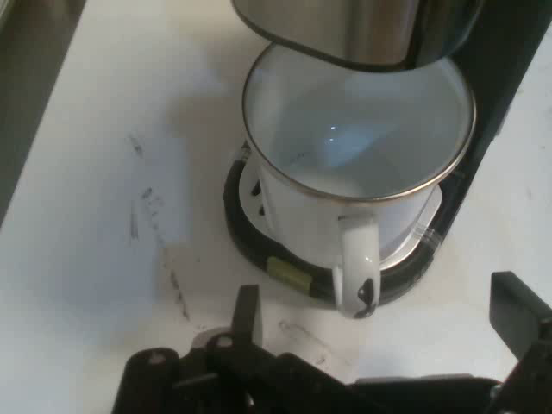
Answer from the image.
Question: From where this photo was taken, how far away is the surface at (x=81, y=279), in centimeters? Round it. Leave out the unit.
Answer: 27

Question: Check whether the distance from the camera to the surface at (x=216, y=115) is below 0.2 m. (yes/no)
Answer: No.

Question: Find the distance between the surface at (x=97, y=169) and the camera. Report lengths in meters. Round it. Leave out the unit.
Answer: 0.30

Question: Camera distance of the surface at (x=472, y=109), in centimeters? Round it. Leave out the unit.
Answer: 19

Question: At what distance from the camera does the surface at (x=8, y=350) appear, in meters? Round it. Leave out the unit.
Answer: 0.25

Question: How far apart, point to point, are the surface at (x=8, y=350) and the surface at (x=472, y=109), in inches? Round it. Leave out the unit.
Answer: 9

